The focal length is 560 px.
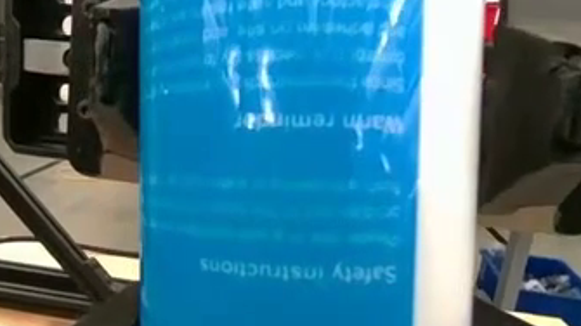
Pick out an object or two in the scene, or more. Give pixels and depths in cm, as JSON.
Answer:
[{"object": "tube", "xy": [313, 196], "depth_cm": 6.7}]

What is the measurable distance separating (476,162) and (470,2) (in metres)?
0.020

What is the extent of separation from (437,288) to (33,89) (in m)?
0.131

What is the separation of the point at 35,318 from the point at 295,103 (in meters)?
0.570

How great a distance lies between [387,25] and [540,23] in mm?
66

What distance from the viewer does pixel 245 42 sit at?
0.068 m

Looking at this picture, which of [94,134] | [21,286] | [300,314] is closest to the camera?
[300,314]

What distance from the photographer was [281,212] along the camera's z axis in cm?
6.7

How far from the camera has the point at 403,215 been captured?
0.068 meters

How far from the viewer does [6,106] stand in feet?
0.502

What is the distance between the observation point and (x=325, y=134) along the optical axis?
67 millimetres

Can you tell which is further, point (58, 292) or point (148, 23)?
point (58, 292)

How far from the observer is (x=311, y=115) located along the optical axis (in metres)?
0.067

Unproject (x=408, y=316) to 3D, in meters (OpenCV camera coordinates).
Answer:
(0.014, 0.018, 0.068)

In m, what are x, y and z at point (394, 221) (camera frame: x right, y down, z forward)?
(0.012, 0.007, 0.068)

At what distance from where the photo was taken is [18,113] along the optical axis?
0.508ft

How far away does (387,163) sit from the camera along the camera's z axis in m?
0.068

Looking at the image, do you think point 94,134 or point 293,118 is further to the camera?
point 94,134
